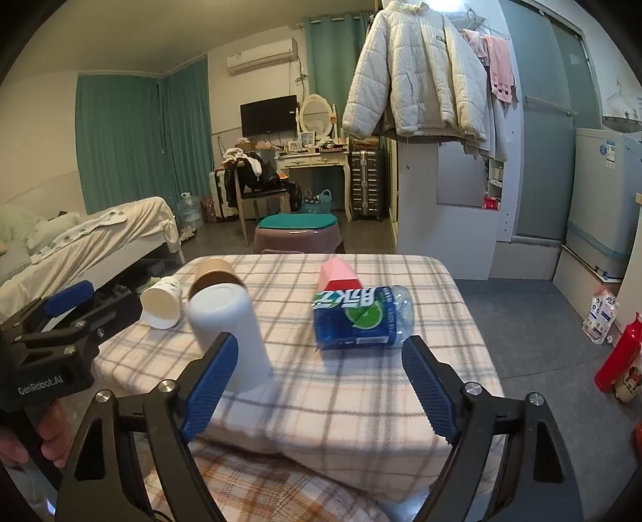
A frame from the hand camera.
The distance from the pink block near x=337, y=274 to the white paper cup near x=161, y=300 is 26.7 cm.
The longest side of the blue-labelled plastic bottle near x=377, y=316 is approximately 10.6 cm.
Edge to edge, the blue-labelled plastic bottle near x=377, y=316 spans 6.5 cm.
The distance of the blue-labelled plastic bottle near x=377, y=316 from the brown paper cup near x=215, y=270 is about 21.5 cm.
